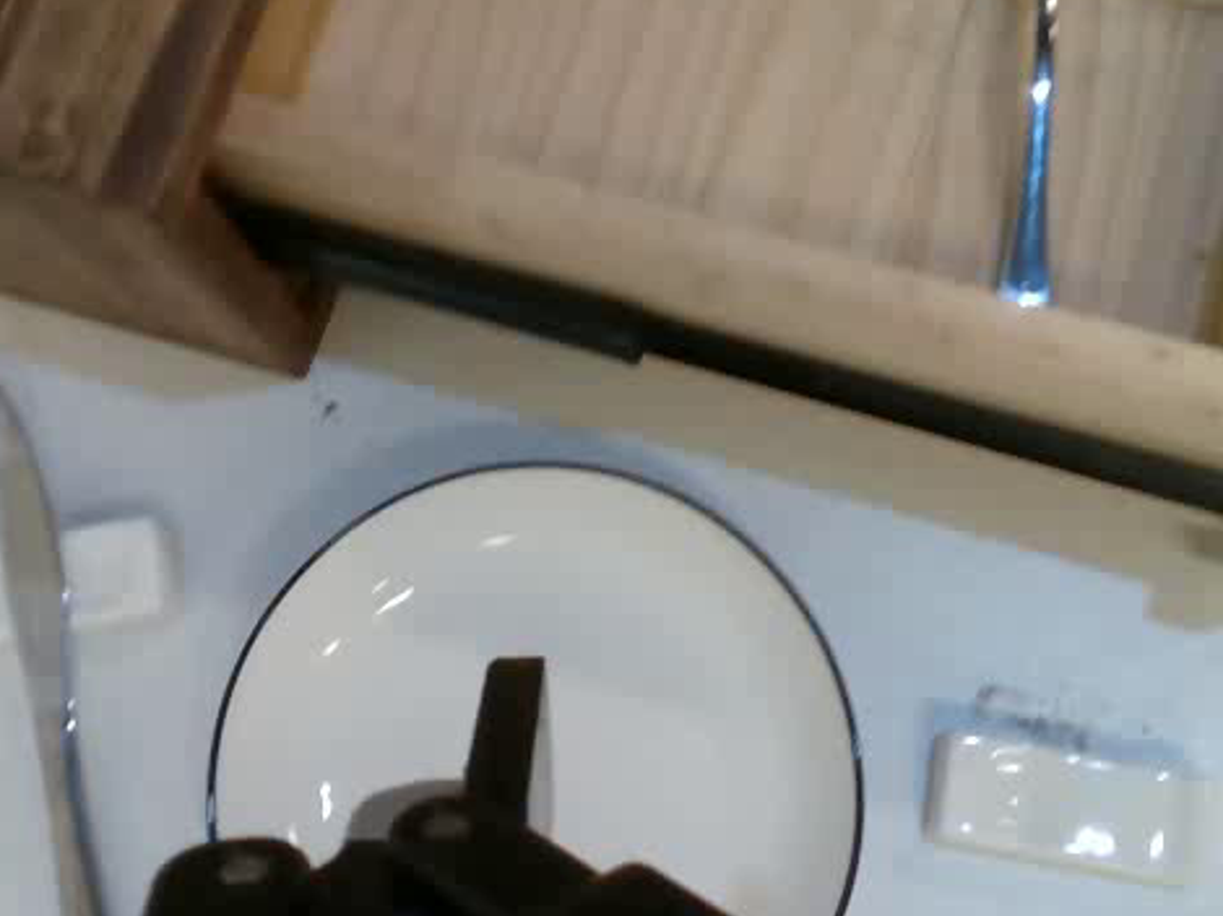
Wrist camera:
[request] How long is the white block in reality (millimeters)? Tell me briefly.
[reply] End to end, the white block spans about 73 millimetres.
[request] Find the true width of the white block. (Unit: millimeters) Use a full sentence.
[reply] The width across the white block works out to 31 millimetres.
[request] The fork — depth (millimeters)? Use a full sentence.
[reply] From the look of it, the fork is 474 millimetres from the camera.
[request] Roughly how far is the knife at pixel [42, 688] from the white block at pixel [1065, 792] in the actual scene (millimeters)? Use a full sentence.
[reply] distance from the knife to the white block is roughly 304 millimetres
